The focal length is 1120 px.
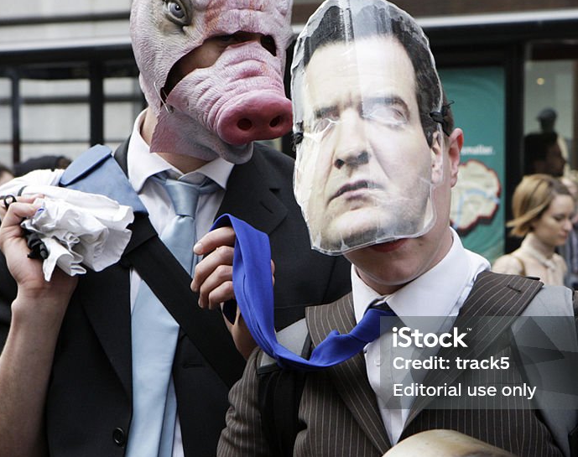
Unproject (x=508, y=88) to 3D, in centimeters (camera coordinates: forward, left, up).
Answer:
(738, -144, 92)

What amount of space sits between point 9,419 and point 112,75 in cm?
696

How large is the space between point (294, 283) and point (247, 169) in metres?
0.33

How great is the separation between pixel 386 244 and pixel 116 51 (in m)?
7.28

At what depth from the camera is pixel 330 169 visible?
63.9 inches

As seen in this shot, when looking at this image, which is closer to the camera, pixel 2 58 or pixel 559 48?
pixel 559 48

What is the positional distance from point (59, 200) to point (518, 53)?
5530 millimetres

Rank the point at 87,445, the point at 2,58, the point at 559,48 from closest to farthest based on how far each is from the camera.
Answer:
1. the point at 87,445
2. the point at 559,48
3. the point at 2,58

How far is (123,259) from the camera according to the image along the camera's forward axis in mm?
2283

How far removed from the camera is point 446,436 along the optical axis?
1.32m

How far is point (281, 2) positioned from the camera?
87.8 inches

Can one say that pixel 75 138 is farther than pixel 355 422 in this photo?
Yes

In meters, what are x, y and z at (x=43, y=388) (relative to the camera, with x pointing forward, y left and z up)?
(2.20, 0.48, -0.32)

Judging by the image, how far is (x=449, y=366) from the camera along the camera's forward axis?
1.61m

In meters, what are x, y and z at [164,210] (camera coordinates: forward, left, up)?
(2.39, 0.26, 0.04)

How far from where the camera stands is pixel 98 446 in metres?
2.17

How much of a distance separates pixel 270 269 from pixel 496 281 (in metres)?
0.43

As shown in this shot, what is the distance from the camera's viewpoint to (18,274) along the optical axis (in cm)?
222

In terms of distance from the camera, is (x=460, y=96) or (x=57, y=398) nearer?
(x=57, y=398)

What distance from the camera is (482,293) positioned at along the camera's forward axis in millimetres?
1684

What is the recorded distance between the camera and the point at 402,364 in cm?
162

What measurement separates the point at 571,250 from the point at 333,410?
6.37m

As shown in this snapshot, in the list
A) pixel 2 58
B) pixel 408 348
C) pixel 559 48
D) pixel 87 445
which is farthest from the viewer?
pixel 2 58
